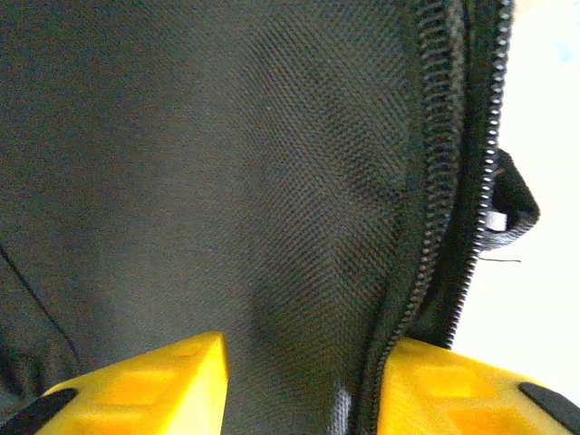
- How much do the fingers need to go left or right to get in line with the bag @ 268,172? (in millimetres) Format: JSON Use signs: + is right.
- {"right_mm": -7}
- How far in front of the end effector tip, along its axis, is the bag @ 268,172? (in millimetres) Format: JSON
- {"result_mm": 15}
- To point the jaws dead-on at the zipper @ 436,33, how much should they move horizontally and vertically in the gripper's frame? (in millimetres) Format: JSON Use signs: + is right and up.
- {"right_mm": 23, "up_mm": 74}
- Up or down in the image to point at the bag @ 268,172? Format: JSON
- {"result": "up"}
